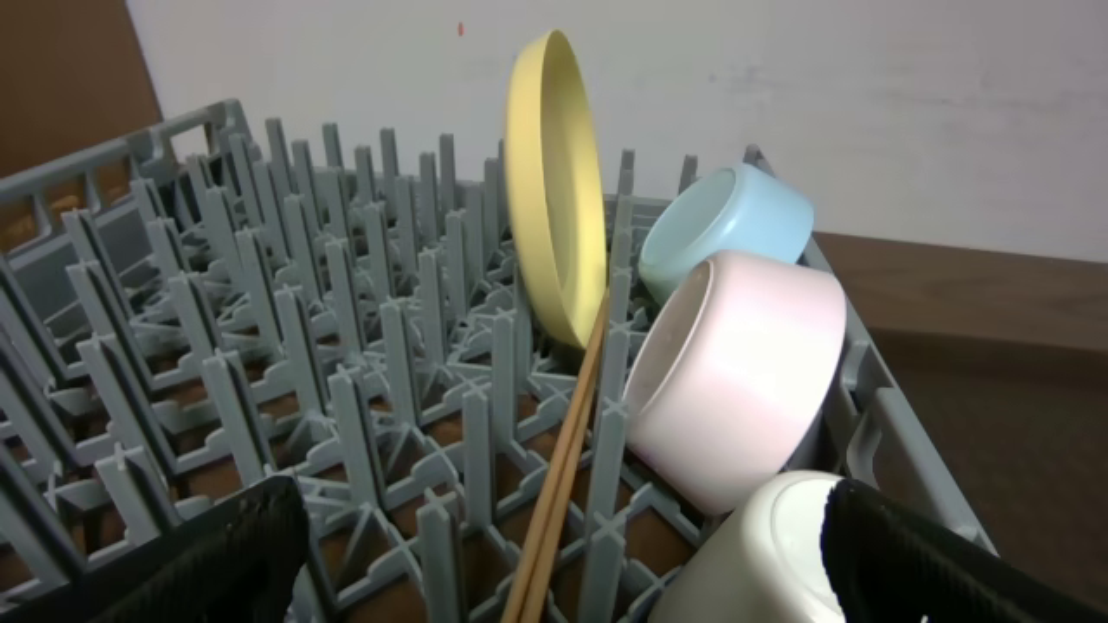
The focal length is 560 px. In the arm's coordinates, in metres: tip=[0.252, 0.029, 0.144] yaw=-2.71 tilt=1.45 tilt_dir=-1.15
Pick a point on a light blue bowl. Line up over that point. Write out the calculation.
Light blue bowl: at (740, 210)
Where the gripper would land: below the picture
Offset right in the picture ≈ 0.106 m
Offset up in the picture ≈ 0.237 m
Picture right, in the arm's axes = (cos(yaw), sin(yaw)) = (cos(-2.71), sin(-2.71)) = (-0.908, -0.418)
Picture up, in the arm's axes = (-sin(yaw), cos(yaw)) = (0.418, -0.908)
Move = offset right × picture right + offset up × picture up = 0.106 × (-0.908, -0.418) + 0.237 × (0.418, -0.908) = (0.003, -0.260) m
Target = tip + move = (0.252, 0.029) + (0.003, -0.260) = (0.255, -0.231) m
Length of the move = √(0.003² + (-0.260)²) = 0.260 m
Already lined up (within 0.02 m)? 0.260 ≥ 0.02, so no
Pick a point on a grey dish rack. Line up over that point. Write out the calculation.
Grey dish rack: at (378, 286)
Where the gripper would land: below the picture
Offset right in the picture ≈ -0.123 m
Offset up in the picture ≈ 0.294 m
Picture right, in the arm's axes = (cos(yaw), sin(yaw)) = (cos(-2.71), sin(-2.71)) = (-0.908, -0.418)
Picture up, in the arm's axes = (-sin(yaw), cos(yaw)) = (0.418, -0.908)
Move = offset right × picture right + offset up × picture up = -0.123 × (-0.908, -0.418) + 0.294 × (0.418, -0.908) = (0.235, -0.216) m
Target = tip + move = (0.252, 0.029) + (0.235, -0.216) = (0.487, -0.187) m
Length of the move = √(0.235² + (-0.216)²) = 0.319 m
Already lined up (within 0.02 m)? 0.319 ≥ 0.02, so no
